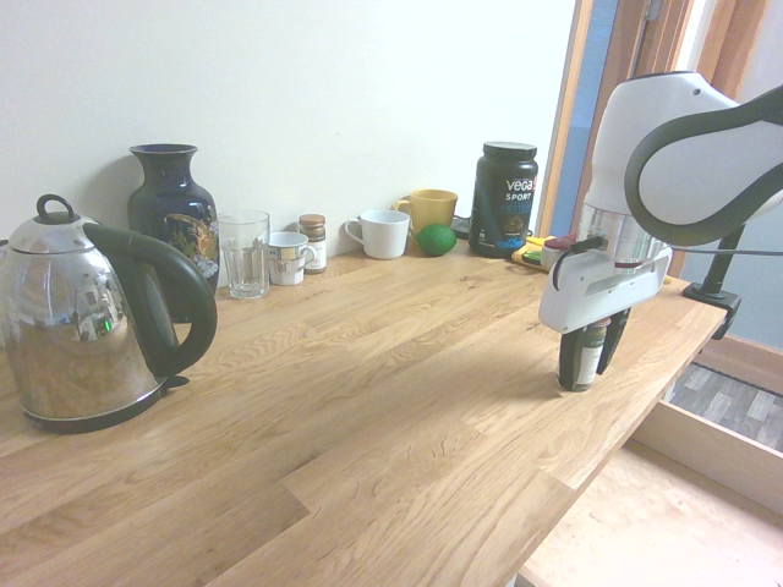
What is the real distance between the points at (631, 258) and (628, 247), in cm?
2.5
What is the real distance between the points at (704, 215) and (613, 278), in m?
0.178
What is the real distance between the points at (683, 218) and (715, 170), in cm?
3.9
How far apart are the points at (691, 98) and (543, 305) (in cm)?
23.2
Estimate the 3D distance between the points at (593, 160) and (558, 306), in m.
0.158
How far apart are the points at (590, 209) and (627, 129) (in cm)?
8.7
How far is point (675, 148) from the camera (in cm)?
35.7
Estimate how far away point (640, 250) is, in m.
0.493
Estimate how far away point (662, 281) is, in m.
0.593
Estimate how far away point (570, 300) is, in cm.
49.0
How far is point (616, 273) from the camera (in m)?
0.527
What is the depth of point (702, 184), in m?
0.347
